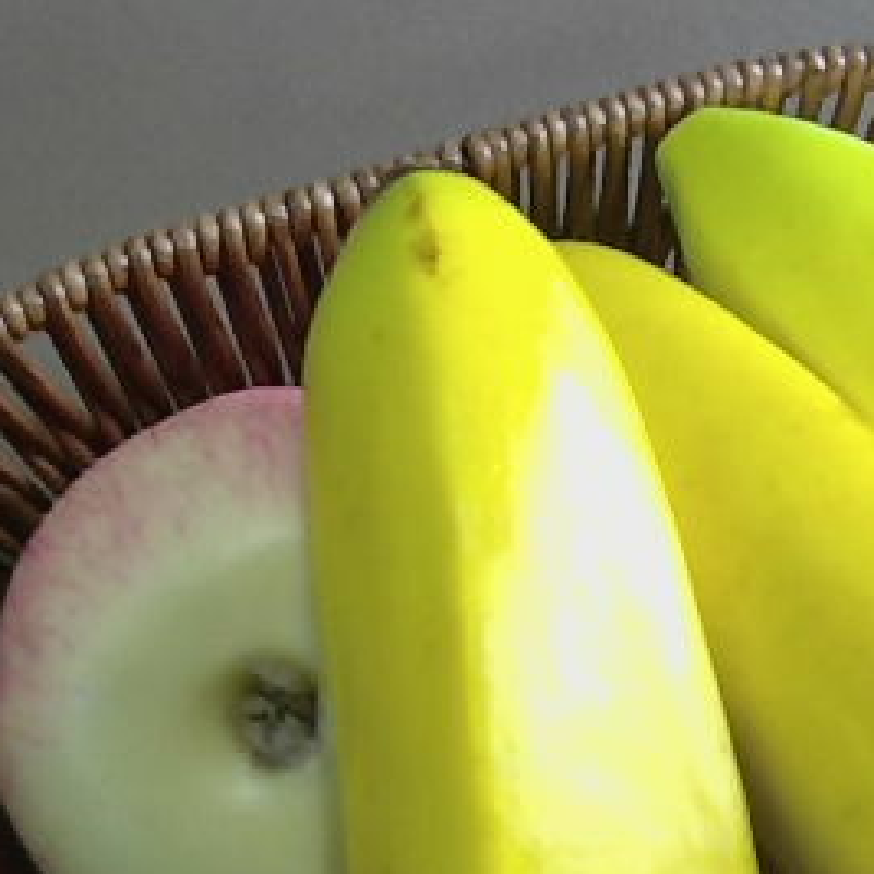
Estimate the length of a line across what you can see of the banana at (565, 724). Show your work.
Actual span ≈ 3.8 cm
Edges: (344, 738), (720, 715)
Apparent span = √((720 - 344)² + (738 - 715)²) = 377 px
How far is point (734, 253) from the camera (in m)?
0.199
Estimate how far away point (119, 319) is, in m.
0.219
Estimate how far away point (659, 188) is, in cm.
23.1
